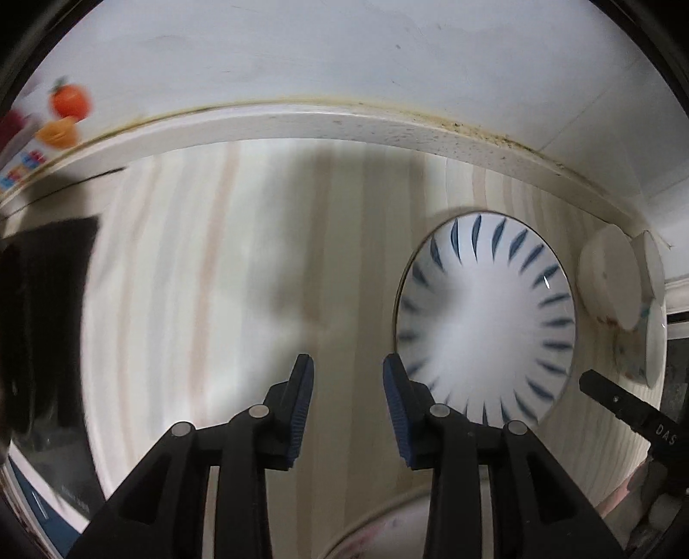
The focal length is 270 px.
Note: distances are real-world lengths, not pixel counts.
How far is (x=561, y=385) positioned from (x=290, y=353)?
0.259 m

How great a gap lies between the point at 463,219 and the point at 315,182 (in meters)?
0.125

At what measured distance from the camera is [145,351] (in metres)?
0.166

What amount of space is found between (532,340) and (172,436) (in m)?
0.258

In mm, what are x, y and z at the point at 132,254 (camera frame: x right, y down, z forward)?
(-189, -33, 177)

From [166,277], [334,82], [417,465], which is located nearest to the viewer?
[417,465]

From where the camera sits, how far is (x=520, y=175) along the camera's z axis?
0.686 feet

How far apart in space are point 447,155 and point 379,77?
0.326 ft

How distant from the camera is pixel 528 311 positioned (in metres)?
0.195

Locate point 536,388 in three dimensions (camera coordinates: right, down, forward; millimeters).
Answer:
(176, 89, 184)

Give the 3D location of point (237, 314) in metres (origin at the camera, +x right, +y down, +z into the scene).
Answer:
(-0.077, 0.017, 0.178)

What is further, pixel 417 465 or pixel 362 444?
pixel 362 444

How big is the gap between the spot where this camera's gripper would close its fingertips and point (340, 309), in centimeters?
5.8

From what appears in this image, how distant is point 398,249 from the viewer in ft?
0.635

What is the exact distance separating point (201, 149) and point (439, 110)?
0.212m

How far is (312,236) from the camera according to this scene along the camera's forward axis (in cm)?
19.1

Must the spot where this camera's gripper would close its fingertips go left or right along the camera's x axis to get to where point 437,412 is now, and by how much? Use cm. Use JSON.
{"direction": "right", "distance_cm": 2.8}

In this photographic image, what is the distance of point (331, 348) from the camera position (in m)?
0.179

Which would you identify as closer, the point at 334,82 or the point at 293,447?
the point at 293,447

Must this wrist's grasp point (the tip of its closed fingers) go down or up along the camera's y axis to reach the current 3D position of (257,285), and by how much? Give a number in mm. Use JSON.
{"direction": "up", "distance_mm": 39}

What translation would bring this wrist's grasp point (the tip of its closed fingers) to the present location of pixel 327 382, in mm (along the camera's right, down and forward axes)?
(-12, 29, 44)

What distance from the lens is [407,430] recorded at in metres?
0.069

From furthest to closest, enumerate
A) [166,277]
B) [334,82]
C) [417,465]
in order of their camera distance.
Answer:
[166,277] > [334,82] > [417,465]

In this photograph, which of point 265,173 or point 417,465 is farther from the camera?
point 265,173

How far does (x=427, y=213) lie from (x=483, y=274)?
68 millimetres

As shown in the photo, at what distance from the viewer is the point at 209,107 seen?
0.163m

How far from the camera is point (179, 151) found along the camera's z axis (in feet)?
0.636
